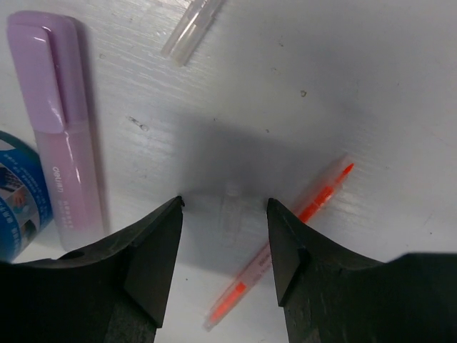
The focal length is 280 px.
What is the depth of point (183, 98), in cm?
12.2
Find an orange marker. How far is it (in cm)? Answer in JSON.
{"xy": [259, 266], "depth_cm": 16.6}
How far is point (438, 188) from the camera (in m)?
0.14
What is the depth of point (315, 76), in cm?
11.6
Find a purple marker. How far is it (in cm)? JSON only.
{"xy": [43, 38], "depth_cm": 10.1}
